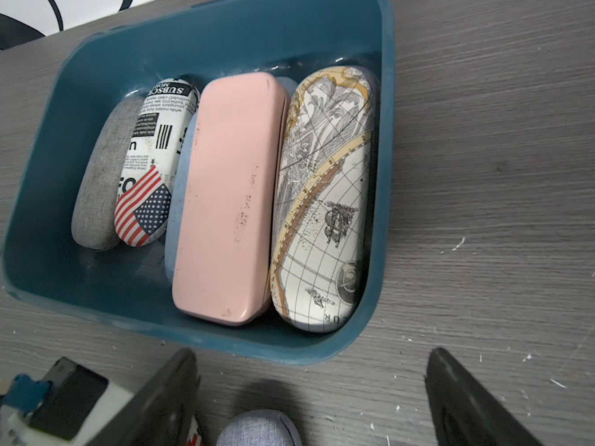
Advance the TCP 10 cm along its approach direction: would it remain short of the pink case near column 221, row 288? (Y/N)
N
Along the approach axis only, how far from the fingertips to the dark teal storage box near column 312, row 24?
220 mm
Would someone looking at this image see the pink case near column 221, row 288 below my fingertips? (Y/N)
N
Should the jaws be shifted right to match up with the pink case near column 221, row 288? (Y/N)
N
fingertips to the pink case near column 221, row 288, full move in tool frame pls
left by 64 mm, down by 52 mm and forward by 86 mm
